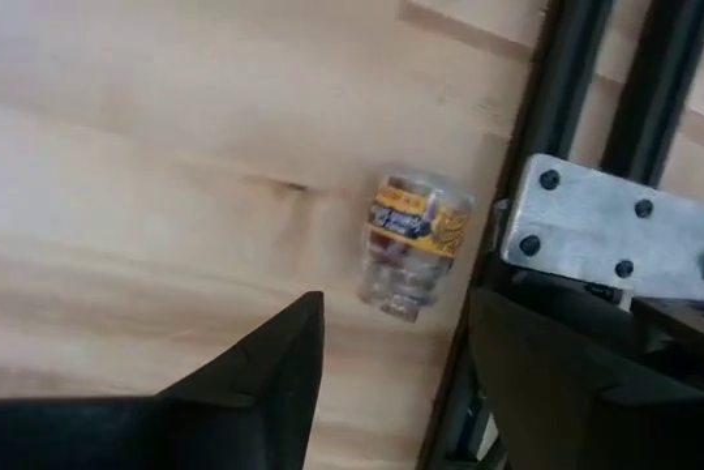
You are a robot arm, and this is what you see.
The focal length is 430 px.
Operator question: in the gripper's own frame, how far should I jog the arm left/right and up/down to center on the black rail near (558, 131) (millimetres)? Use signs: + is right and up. (80, 33)
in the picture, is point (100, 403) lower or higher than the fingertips lower
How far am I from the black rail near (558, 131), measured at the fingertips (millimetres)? 133
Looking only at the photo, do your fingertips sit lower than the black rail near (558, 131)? yes
